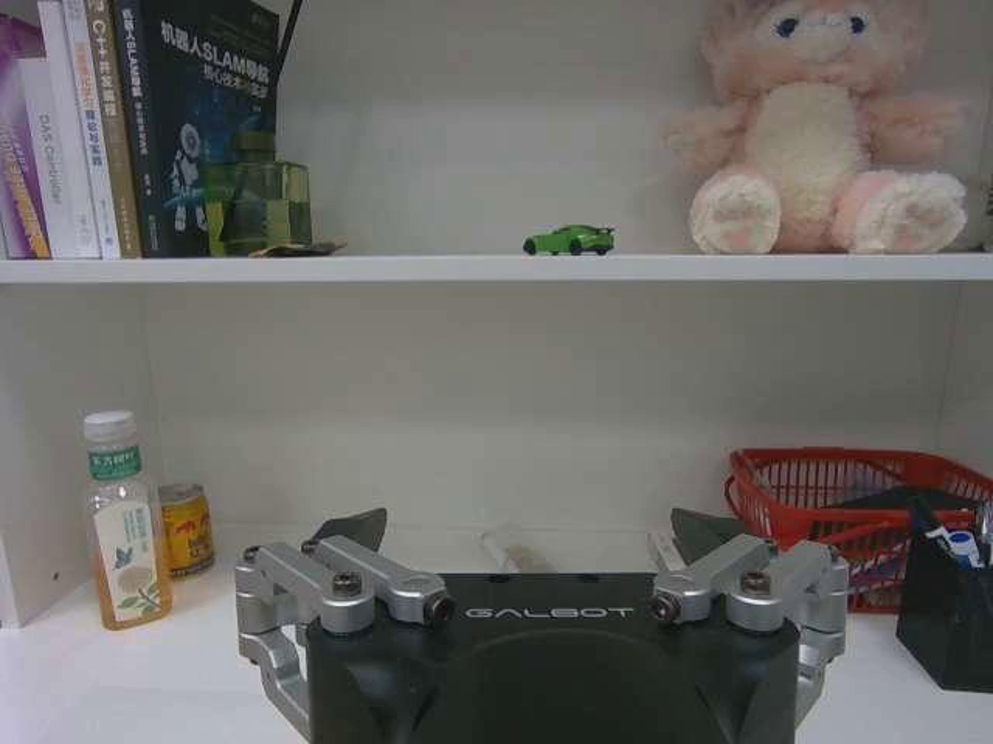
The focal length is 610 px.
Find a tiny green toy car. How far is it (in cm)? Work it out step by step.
Location: (574, 239)
Endpoints: (528, 240), (613, 240)
Size in the image = 613 - 528 = 85 px
Physical size: about 7.3 cm
Depth = focal length * physical size / size in the image = 610 * 7.3 / 85 = 52.4 cm
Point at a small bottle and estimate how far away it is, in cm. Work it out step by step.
Location: (126, 533)
Endpoints: (109, 413), (138, 623)
Size in the image = sqrt((138 - 109)^2 + (623 - 413)^2) = 212 px
Physical size: about 20.3 cm
Depth = focal length * physical size / size in the image = 610 * 20.3 / 212 = 58.4 cm
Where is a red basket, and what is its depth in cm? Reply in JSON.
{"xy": [784, 481], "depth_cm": 72.0}
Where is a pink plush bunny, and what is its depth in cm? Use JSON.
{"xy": [798, 135], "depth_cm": 53.2}
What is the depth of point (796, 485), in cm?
71.8
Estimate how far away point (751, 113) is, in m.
0.563
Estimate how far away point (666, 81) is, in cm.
64.8
